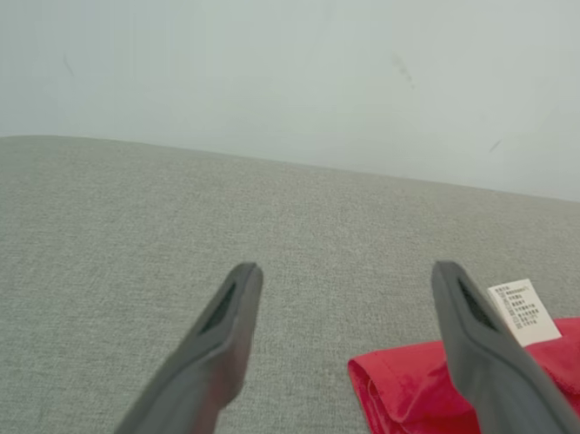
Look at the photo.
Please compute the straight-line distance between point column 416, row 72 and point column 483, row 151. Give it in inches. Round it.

6

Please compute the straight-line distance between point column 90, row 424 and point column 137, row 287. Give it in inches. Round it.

3

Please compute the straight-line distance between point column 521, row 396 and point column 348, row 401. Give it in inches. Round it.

6

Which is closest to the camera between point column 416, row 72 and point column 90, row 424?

point column 90, row 424

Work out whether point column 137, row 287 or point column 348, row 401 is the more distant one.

point column 137, row 287

